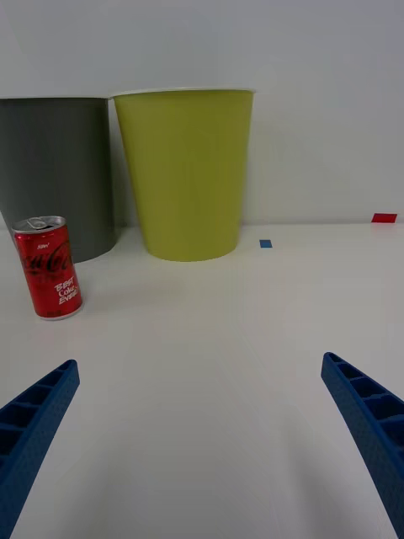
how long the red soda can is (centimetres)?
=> 11.2
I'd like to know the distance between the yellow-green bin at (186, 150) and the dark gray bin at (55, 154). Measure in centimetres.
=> 17.1
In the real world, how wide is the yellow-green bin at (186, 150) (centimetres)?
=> 16.7
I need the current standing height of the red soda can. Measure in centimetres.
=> 10.5
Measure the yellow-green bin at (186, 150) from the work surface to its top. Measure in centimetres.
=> 22.4
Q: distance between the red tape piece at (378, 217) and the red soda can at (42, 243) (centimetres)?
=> 60.8
